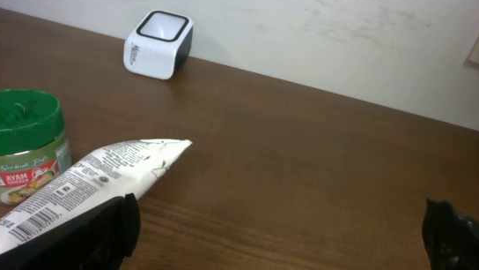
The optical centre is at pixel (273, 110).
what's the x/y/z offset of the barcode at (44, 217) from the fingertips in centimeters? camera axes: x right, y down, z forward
(-16.5, 4.2, 10.8)

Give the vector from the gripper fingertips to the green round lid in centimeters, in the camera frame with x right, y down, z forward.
(-20.4, -3.0, 14.0)

